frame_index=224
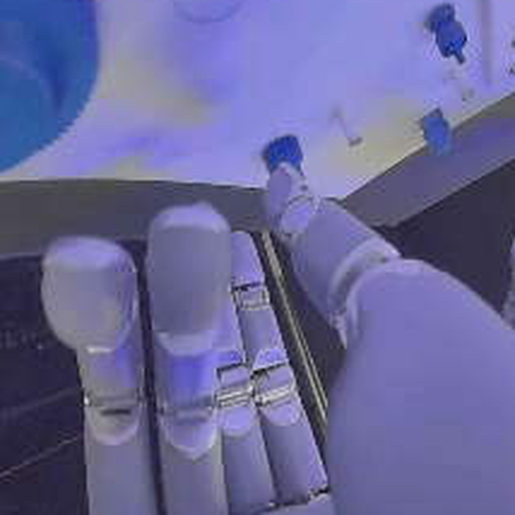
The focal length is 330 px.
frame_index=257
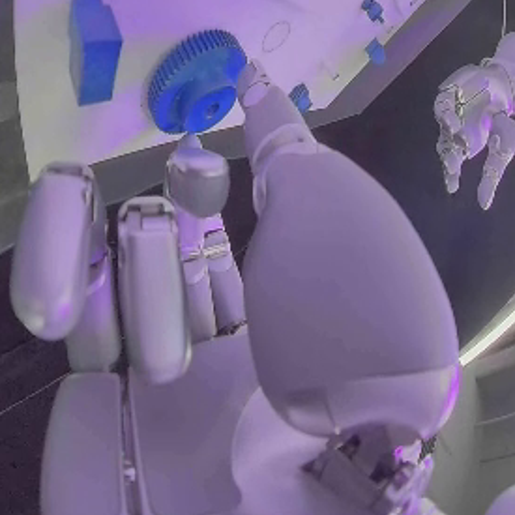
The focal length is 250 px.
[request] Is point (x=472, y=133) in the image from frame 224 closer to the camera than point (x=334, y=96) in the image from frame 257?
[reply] Yes
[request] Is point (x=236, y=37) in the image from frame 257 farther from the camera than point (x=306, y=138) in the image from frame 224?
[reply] No
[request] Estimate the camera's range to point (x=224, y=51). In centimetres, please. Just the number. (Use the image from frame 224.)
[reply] 11.2
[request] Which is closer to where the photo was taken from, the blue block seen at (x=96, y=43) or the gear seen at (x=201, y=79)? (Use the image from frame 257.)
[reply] blue block
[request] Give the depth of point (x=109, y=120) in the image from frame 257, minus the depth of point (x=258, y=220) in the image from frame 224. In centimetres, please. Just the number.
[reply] -19.0
